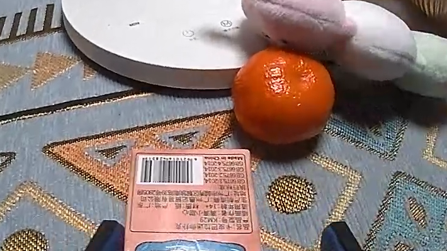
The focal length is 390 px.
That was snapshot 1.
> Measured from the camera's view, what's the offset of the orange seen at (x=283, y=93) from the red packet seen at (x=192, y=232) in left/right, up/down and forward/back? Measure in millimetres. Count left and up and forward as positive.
(-30, 42, 27)
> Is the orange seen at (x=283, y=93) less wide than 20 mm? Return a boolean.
false
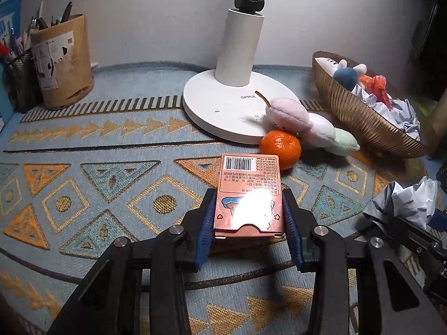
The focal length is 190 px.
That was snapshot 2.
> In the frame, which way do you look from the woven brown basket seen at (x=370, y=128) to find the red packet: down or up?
down
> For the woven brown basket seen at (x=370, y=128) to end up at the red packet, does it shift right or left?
left
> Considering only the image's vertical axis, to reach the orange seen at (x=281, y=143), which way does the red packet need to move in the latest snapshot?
up
